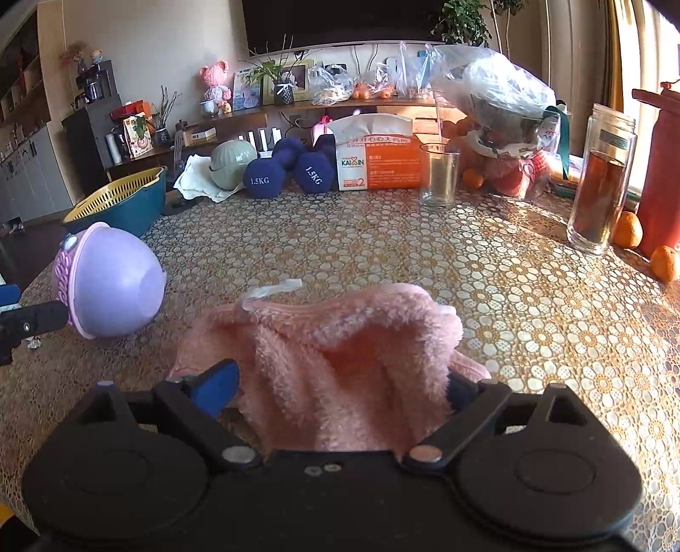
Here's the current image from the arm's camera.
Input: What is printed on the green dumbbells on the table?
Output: The dumbbells are blue rather than green, and they are marked "1.5KG".
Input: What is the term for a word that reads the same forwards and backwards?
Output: Such a word is called a palindrome.
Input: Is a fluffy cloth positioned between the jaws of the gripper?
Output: Yes, it is.
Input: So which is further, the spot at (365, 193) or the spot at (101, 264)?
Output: the spot at (365, 193)
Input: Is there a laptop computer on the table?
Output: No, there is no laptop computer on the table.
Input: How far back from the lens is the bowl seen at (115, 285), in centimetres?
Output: 20.2 cm
